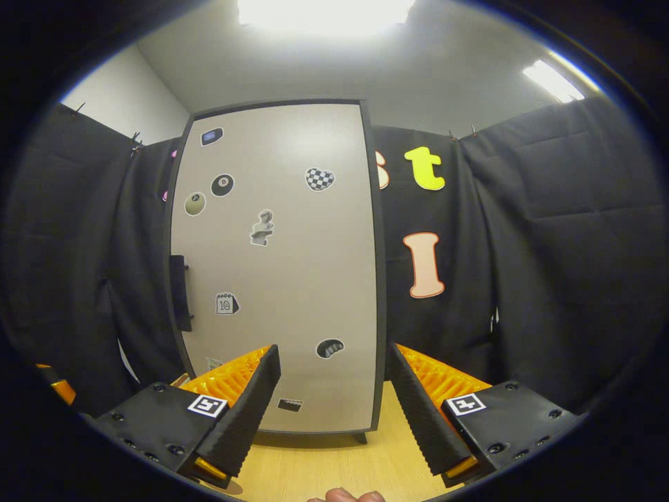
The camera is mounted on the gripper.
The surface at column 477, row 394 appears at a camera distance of 6.1 centimetres.
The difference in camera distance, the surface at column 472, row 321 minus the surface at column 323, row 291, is 43.9 centimetres.
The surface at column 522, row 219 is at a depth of 63.7 centimetres.
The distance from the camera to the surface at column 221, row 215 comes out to 34.5 centimetres.
